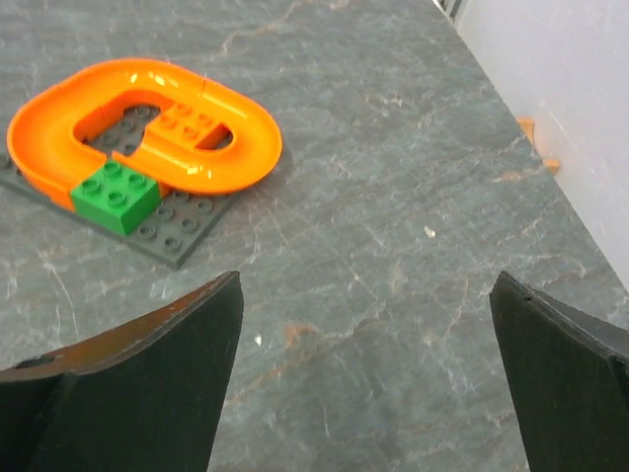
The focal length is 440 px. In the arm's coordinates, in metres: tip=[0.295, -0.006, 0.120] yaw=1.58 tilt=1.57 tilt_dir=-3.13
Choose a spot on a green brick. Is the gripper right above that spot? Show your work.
Green brick: pixel (115, 198)
Spot straight below the gripper: (317, 388)
Error right in the image ≈ -0.121 m
Error up in the image ≈ 0.080 m
Image right, in the arm's axes = (cos(yaw), sin(yaw)) = (cos(1.58), sin(1.58)) = (-0.009, 1.000)
Image up, in the arm's axes = (-sin(yaw), cos(yaw)) = (-1.000, -0.009)
Move = error right · image right + error up · image up = -0.121 · (-0.009, 1.000) + 0.080 · (-1.000, -0.009) = (-0.079, -0.122) m
Goal = tip + move = (0.295, -0.006) + (-0.079, -0.122) = (0.216, -0.128) m
Length of the move = √((-0.079)² + (-0.122)²) = 0.145 m
Lined up (within 0.02 m)? 0.145 ≥ 0.02, so no
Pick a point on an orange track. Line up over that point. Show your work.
Orange track: pixel (74, 111)
Spot straight below the gripper: (317, 388)
Error right in the image ≈ -0.170 m
Error up in the image ≈ 0.146 m
Image right, in the arm's axes = (cos(yaw), sin(yaw)) = (cos(1.58), sin(1.58)) = (-0.009, 1.000)
Image up, in the arm's axes = (-sin(yaw), cos(yaw)) = (-1.000, -0.009)
Move = error right · image right + error up · image up = -0.170 · (-0.009, 1.000) + 0.146 · (-1.000, -0.009) = (-0.144, -0.171) m
Goal = tip + move = (0.295, -0.006) + (-0.144, -0.171) = (0.151, -0.177) m
Length of the move = √((-0.144)² + (-0.171)²) = 0.224 m
Lined up to begin with (within 0.02 m)? 0.224 ≥ 0.02, so no
